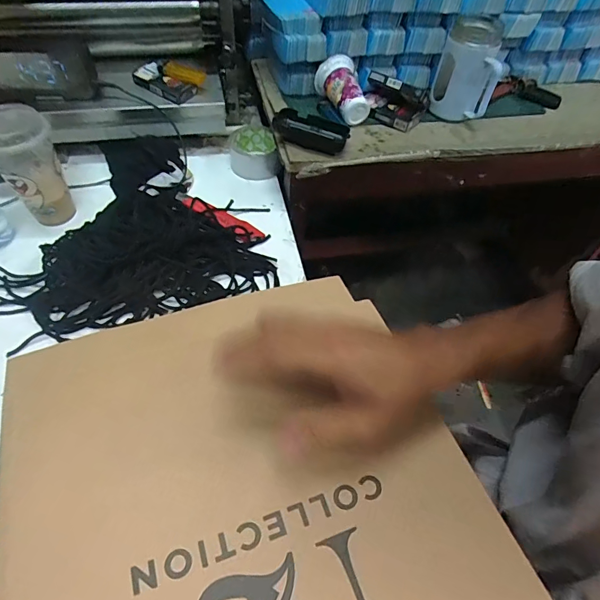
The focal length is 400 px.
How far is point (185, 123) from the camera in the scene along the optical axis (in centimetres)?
68.1

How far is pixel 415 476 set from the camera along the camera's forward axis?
0.315m

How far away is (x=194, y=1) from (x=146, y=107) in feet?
0.576

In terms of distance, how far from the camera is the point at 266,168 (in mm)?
673

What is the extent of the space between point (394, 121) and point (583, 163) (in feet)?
1.165

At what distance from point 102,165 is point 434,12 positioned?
0.588m

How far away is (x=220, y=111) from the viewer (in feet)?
2.167

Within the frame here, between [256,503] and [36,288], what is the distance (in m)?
0.425

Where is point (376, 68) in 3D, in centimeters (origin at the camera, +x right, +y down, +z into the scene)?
(12.8, -38.8, 68.1)

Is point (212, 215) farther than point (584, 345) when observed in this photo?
Yes

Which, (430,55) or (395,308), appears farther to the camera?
(395,308)

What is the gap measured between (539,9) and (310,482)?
0.808 m

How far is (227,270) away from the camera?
55.1 cm

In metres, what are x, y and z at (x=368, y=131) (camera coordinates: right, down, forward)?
(0.106, -0.265, 0.636)

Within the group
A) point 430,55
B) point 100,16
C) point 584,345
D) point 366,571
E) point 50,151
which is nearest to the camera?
point 366,571

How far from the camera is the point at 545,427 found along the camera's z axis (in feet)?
1.311

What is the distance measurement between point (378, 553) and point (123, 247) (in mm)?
432

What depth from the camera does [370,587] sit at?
26.8 centimetres

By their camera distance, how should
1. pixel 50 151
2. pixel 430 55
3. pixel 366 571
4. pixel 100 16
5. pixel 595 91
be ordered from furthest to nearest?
pixel 595 91 → pixel 430 55 → pixel 100 16 → pixel 50 151 → pixel 366 571

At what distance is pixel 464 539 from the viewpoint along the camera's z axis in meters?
0.293

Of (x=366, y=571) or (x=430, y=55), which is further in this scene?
(x=430, y=55)

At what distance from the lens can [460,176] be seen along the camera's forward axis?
0.673 m

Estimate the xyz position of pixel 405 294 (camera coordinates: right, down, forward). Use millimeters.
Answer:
(354, -17, 1353)
